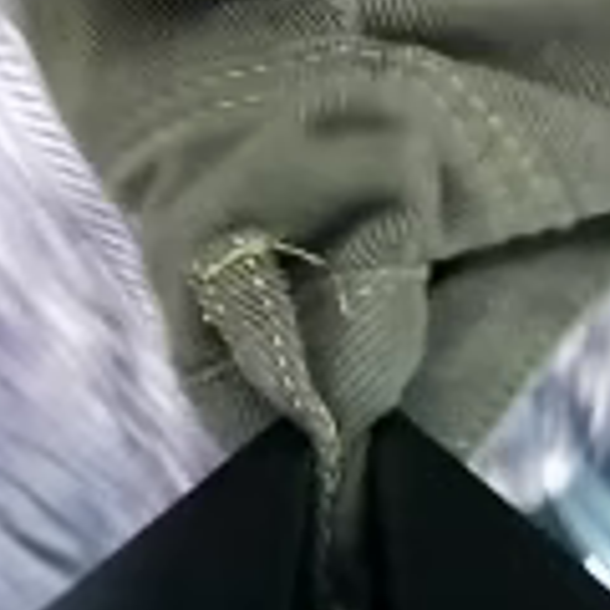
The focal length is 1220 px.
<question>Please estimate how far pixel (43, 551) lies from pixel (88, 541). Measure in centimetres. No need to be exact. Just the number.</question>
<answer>1</answer>
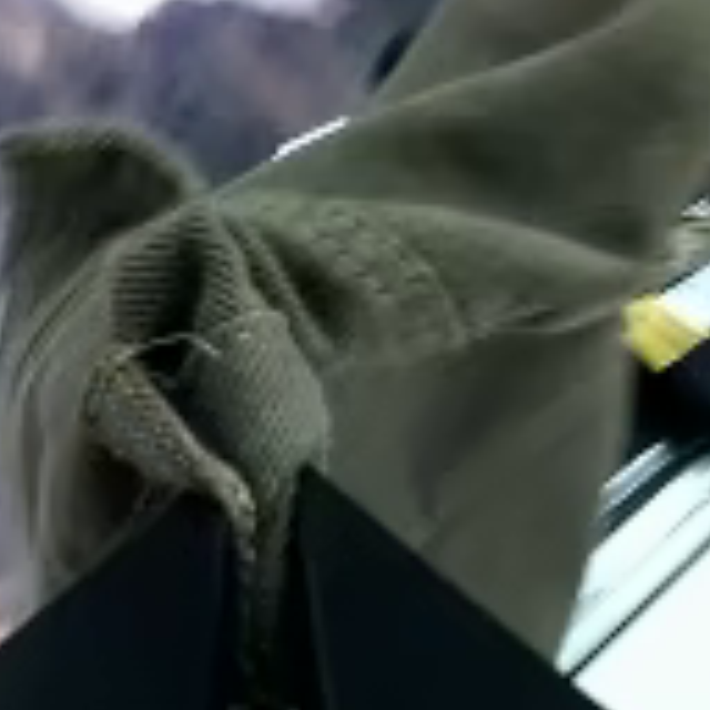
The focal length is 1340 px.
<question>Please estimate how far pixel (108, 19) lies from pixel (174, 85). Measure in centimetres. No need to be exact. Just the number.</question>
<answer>6</answer>
